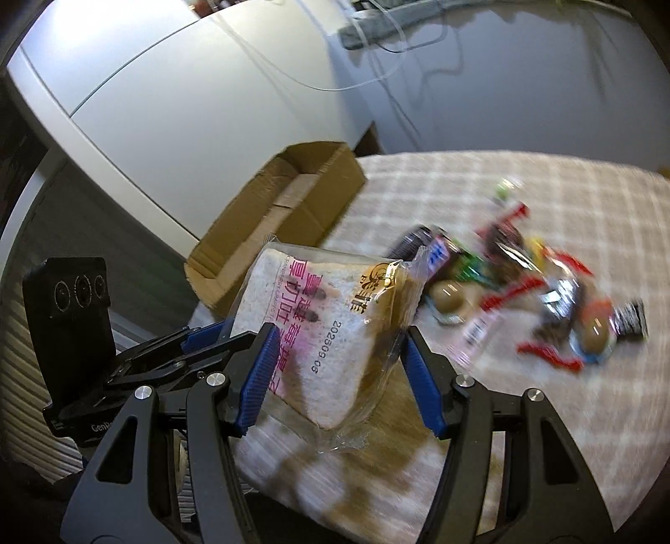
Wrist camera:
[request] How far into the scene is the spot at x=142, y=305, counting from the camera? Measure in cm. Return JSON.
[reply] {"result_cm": 43.2}
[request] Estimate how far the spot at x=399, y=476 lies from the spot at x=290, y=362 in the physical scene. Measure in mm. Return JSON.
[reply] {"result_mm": 123}
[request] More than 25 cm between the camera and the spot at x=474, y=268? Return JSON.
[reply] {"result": false}
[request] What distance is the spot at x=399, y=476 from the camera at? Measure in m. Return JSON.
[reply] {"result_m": 0.131}
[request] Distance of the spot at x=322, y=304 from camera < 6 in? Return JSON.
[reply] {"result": true}
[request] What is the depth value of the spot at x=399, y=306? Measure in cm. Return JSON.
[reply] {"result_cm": 10.1}
